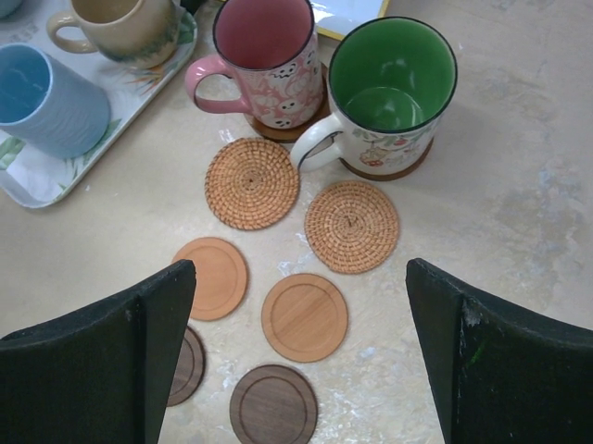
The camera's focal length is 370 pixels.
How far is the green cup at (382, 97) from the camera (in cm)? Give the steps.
Physical span ≈ 14.6 cm
Endpoints: (352, 169), (416, 21)
Span in the image = √((416 - 352)² + (169 - 21)²) = 161 px
Depth = focal length × physical span / span in the image = 370 × 14.6 / 161 = 33.6 cm
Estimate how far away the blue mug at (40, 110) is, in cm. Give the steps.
Physical span ≈ 9.0 cm
Endpoints: (24, 140), (65, 65)
Span in the image = √((65 - 24)² + (140 - 65)²) = 85 px
Depth = focal length × physical span / span in the image = 370 × 9.0 / 85 = 39.2 cm
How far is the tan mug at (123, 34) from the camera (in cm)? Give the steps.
Physical span ≈ 13.4 cm
Endpoints: (48, 34), (177, 34)
Span in the image = 177 - 48 = 129 px
Depth = focal length × physical span / span in the image = 370 × 13.4 / 129 = 38.4 cm
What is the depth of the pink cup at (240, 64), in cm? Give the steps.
Physical span ≈ 11.3 cm
Endpoints: (192, 64), (320, 64)
Span in the image = 320 - 192 = 128 px
Depth = focal length × physical span / span in the image = 370 × 11.3 / 128 = 32.7 cm
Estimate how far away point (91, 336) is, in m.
0.077
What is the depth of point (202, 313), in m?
0.388
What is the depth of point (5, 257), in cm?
43.4
